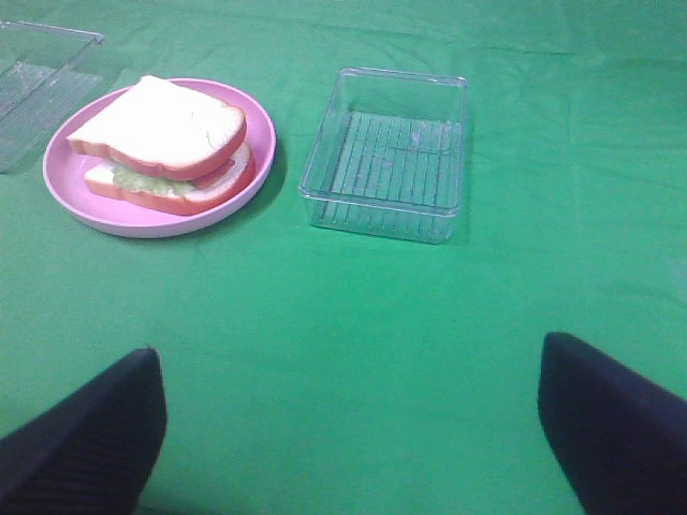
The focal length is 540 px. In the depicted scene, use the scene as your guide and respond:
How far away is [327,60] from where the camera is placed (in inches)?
25.49

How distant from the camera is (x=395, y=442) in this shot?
35.0 centimetres

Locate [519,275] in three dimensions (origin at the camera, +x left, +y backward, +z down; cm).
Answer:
(-14.4, -43.9, 3.0)

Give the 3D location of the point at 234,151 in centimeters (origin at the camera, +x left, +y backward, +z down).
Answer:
(9.5, -47.2, -7.6)

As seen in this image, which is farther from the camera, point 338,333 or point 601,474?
point 338,333

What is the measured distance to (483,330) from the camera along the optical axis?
0.404m

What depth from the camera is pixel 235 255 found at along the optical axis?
17.66 inches

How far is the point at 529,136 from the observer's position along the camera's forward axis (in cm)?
55.8

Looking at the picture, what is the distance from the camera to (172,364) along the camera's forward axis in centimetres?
38.4

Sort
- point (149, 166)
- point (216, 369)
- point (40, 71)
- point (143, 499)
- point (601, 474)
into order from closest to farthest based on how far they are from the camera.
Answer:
point (601, 474), point (143, 499), point (216, 369), point (149, 166), point (40, 71)

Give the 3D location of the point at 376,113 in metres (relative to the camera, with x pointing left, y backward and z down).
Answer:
(-0.036, -0.583, -0.136)

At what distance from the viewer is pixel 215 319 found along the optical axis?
409mm

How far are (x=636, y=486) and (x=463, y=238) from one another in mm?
385

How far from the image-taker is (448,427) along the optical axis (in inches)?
14.04

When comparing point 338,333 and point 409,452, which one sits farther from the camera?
point 338,333

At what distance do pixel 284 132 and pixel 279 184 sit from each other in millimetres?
77

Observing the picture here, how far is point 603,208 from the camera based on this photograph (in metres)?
0.491

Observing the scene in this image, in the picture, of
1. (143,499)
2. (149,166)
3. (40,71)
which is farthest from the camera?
(40,71)

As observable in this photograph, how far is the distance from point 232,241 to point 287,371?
13.2 centimetres

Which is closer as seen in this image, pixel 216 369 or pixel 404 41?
pixel 216 369

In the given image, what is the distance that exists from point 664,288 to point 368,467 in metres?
0.278

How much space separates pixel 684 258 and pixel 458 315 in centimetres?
20.6

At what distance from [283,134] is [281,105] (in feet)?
0.166
